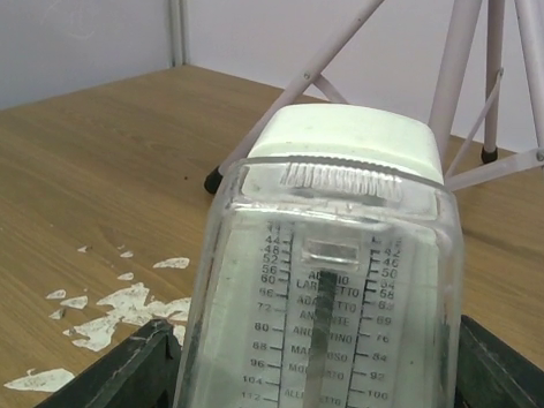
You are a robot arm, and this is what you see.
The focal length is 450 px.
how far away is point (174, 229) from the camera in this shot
Approximately 400 millimeters.
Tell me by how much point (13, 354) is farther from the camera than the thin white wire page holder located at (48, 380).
I can't tell, because I don't see any thin white wire page holder.
